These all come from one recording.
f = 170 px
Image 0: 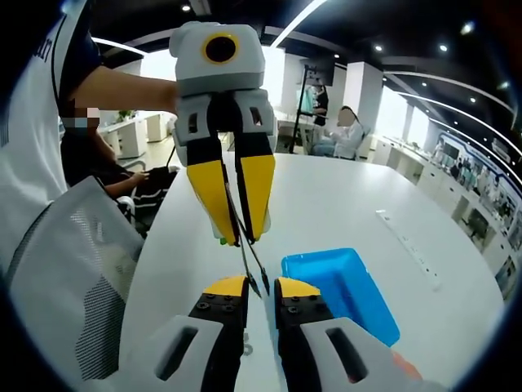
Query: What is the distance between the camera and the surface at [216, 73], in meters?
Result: 0.106 meters.
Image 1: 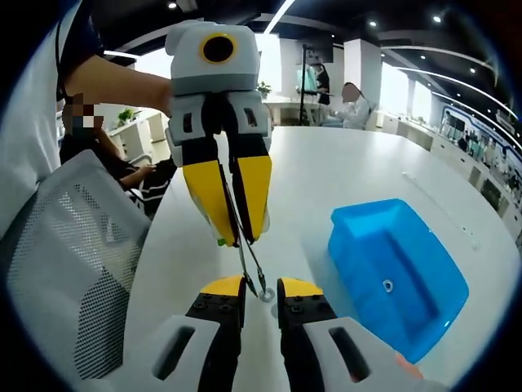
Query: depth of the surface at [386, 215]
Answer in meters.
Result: 0.184 meters.
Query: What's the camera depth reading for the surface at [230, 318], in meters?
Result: 0.066 meters.
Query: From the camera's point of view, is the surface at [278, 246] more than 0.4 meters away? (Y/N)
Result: N.
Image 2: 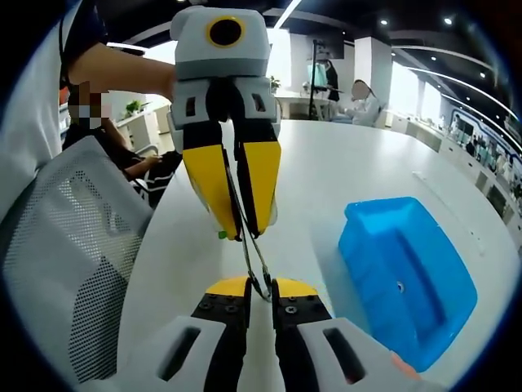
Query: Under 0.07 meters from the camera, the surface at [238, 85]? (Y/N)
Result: N.
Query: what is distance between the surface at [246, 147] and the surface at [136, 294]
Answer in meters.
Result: 0.175 meters.
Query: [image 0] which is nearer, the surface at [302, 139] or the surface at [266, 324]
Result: The surface at [266, 324].
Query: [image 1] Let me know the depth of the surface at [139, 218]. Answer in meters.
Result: 0.213 meters.
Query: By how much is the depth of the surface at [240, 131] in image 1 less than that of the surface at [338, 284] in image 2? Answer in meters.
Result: 0.027 meters.
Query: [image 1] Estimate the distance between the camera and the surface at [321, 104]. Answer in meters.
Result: 1.950 meters.
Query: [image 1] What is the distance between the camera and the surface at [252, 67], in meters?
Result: 0.114 meters.
